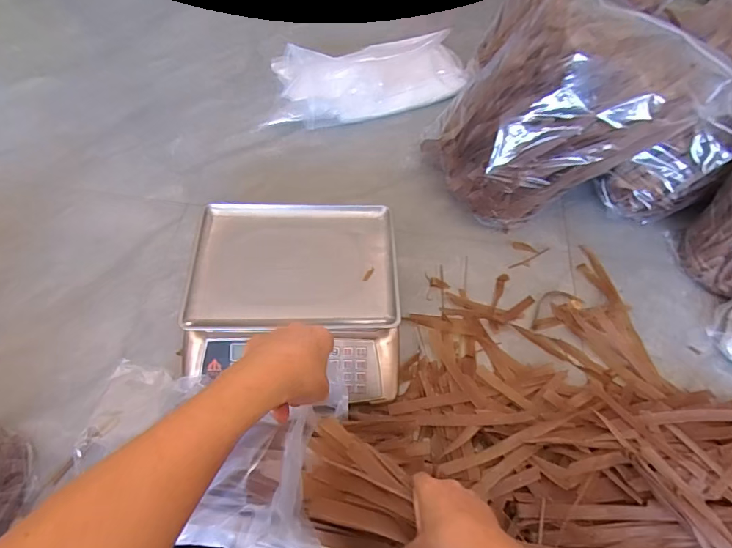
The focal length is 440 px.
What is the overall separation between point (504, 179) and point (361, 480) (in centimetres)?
59.0

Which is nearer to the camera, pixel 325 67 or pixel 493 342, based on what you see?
pixel 493 342

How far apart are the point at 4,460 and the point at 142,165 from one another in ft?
1.87

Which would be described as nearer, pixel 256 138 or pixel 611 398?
pixel 611 398

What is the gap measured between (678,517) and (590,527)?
111mm

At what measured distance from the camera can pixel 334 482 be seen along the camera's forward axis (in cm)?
42.9

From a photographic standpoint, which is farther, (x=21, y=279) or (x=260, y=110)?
(x=260, y=110)

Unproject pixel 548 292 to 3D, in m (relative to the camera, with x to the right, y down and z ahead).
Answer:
(0.338, 0.035, 0.815)

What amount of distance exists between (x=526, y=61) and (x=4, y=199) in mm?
998

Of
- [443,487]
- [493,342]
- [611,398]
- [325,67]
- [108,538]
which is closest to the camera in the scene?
[108,538]

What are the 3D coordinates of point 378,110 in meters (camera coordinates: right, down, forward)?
(0.028, -0.377, 1.010)

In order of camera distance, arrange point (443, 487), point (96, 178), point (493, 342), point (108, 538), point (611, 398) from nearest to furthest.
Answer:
point (108, 538)
point (443, 487)
point (611, 398)
point (493, 342)
point (96, 178)

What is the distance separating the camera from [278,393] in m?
0.30

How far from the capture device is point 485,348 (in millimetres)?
751

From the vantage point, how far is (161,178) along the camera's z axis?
0.89 meters

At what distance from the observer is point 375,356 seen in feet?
2.24

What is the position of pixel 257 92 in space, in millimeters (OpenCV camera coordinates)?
(-256, -427, 1032)

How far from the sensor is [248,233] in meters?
0.72

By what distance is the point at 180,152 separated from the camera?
3.064 ft

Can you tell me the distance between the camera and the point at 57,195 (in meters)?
0.85

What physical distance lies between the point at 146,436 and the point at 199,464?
35mm

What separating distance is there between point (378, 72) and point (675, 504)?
0.95 metres

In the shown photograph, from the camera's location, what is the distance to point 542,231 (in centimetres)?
89.7
